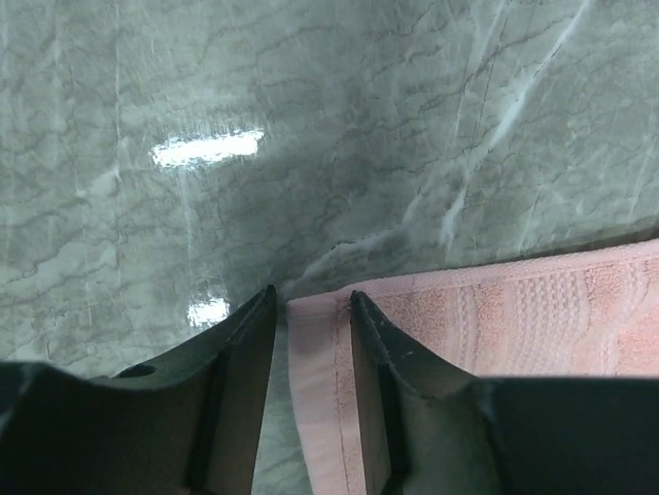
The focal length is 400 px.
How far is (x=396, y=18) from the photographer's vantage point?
5.01 inches

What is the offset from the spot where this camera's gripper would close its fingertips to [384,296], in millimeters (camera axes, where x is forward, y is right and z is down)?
(5, 28, 0)

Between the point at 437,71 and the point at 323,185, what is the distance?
0.053 metres

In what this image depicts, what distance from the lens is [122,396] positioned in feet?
0.141

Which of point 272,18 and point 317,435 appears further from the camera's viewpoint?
point 317,435

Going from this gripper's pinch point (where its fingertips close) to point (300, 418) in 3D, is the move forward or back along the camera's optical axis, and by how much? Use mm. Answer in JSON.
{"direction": "forward", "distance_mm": 21}

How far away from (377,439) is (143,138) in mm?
117

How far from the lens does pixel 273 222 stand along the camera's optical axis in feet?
0.475

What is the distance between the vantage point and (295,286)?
15.3 centimetres

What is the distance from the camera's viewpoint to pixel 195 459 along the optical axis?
0.219 feet

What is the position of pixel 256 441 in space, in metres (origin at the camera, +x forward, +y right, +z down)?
(0.119, -0.021, 0.057)

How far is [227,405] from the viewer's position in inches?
3.28

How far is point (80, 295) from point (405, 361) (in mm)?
125

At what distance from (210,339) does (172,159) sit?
0.071 m

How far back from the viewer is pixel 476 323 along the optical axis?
6.25 inches

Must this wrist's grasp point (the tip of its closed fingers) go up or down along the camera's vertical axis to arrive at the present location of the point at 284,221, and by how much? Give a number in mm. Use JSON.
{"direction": "up", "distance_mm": 28}

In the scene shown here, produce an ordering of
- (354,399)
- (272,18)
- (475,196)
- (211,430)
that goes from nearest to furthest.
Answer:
(211,430)
(272,18)
(475,196)
(354,399)

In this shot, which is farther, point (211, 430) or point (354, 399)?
point (354, 399)

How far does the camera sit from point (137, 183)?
0.449ft

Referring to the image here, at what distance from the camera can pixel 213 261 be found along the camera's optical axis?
0.484 ft

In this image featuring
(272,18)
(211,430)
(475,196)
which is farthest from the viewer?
(475,196)

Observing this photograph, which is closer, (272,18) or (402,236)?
(272,18)

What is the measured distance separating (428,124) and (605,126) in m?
0.065

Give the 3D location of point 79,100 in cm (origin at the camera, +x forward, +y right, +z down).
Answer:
(12.8, -7.9, -4.8)

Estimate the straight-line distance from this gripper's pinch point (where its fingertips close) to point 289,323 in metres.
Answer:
0.015

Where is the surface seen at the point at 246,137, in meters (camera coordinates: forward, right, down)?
(0.135, -0.027, -0.038)
